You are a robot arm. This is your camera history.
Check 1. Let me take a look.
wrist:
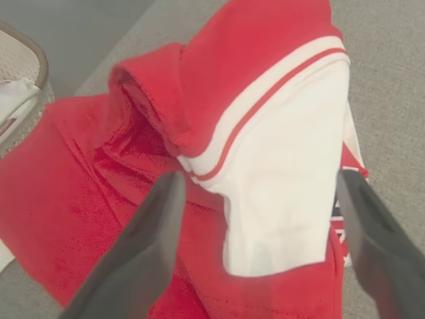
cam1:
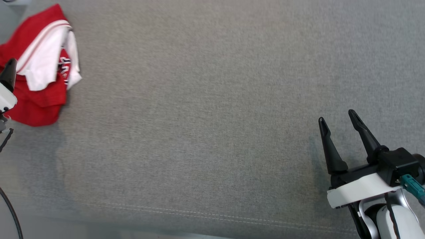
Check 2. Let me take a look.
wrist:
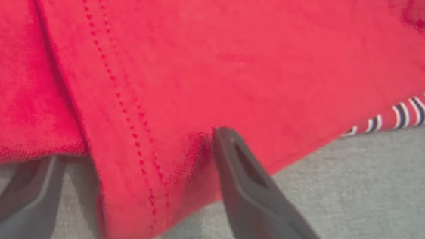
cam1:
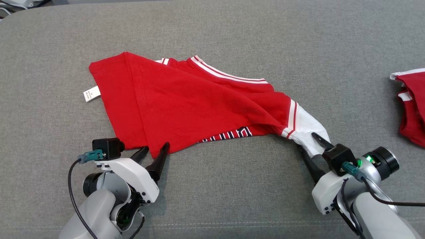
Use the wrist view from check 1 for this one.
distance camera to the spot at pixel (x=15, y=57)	62cm
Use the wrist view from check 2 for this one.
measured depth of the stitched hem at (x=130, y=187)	10cm
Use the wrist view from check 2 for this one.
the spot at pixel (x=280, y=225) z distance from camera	8cm
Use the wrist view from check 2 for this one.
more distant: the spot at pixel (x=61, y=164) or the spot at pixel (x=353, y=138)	the spot at pixel (x=353, y=138)
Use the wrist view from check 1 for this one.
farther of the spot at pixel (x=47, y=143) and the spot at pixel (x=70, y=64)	the spot at pixel (x=70, y=64)
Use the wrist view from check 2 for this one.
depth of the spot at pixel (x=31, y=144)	9cm
